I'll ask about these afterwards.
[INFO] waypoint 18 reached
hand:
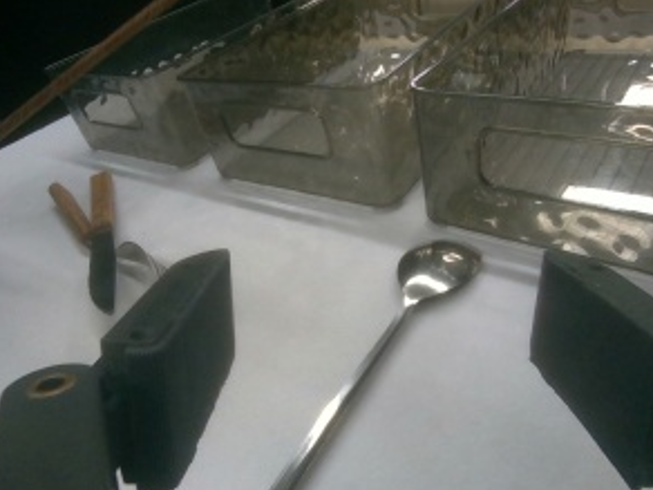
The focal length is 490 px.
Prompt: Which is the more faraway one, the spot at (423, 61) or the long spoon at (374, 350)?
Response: The spot at (423, 61)

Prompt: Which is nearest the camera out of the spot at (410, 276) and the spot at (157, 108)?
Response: The spot at (410, 276)

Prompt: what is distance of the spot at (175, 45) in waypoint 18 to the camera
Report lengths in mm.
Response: 514 millimeters

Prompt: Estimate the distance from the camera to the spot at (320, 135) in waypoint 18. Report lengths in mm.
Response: 288 millimeters

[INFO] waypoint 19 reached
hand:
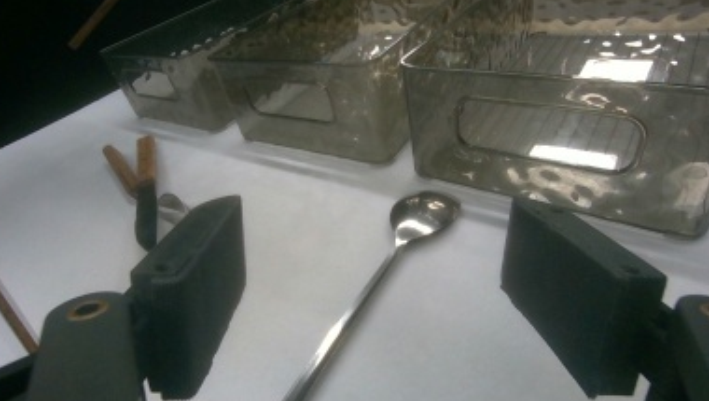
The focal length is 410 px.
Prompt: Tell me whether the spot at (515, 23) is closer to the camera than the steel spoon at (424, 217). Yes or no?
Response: No

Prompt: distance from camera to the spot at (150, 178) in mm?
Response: 311 millimeters

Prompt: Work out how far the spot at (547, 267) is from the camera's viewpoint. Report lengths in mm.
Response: 85 millimeters

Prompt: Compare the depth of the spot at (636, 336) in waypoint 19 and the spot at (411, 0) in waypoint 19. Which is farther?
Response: The spot at (411, 0) in waypoint 19

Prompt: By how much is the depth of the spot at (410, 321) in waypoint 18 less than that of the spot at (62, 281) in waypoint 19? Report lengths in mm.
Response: 37 millimeters

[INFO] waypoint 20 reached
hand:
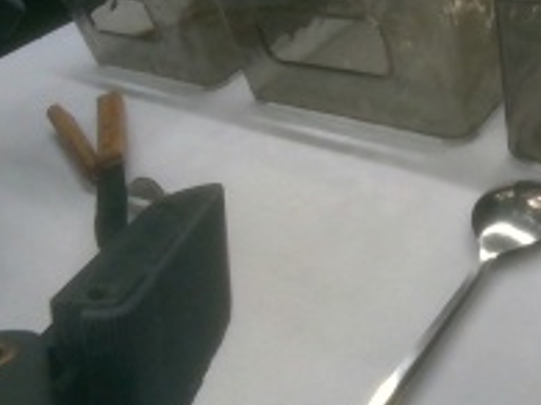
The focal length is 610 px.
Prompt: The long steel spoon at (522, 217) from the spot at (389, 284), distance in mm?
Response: 59 millimeters

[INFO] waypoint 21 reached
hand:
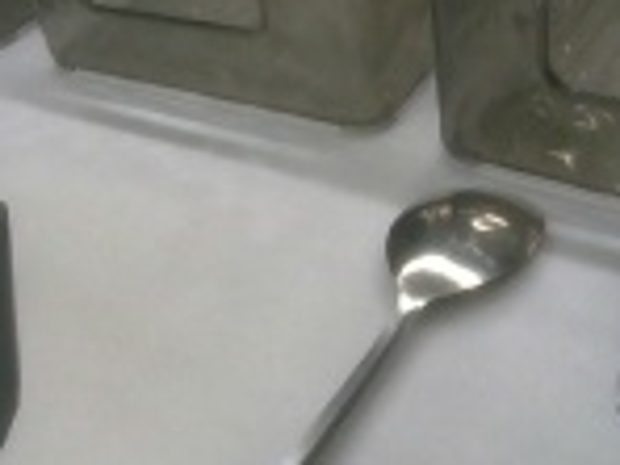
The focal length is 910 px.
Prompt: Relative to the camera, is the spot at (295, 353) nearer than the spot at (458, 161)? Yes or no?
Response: Yes

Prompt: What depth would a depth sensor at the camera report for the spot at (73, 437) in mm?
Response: 214 millimeters

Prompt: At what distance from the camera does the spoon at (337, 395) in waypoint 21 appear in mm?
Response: 212 millimeters

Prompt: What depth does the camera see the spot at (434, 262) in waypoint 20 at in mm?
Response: 226 millimeters

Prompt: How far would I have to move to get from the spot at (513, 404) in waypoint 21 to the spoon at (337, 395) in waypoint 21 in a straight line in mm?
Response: 39 millimeters

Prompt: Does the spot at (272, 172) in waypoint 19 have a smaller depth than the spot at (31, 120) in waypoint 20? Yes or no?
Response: Yes

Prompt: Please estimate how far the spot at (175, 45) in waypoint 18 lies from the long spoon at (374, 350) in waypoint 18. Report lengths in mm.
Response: 436 millimeters

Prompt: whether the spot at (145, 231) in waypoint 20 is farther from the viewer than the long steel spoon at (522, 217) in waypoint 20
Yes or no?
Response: No

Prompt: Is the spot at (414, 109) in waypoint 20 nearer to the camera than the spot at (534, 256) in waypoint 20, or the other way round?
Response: The spot at (534, 256) in waypoint 20

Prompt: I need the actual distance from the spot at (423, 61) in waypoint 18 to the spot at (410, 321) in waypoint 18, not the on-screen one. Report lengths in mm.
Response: 145 millimeters

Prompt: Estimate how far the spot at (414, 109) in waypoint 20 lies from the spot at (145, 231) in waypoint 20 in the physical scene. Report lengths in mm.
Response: 219 millimeters

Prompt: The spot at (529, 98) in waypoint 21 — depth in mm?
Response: 241 millimeters

